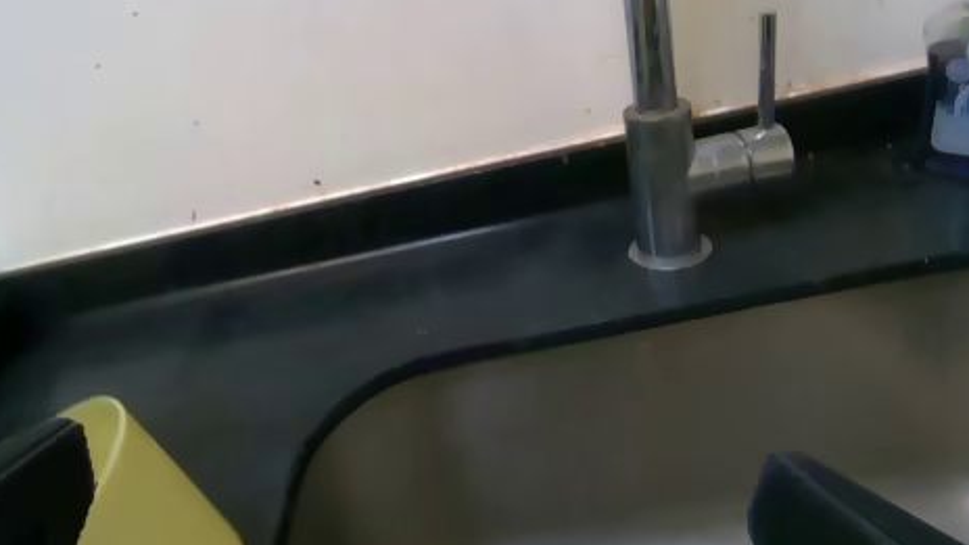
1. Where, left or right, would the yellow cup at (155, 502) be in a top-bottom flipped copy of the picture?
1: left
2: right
1
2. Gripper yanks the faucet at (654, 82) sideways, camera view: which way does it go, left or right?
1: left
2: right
1
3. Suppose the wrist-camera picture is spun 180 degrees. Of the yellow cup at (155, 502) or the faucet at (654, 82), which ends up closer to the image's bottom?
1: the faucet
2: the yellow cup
1
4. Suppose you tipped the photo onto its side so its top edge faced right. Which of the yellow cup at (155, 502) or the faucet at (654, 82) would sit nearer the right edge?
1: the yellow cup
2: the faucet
2
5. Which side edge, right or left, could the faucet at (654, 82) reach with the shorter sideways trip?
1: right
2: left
1
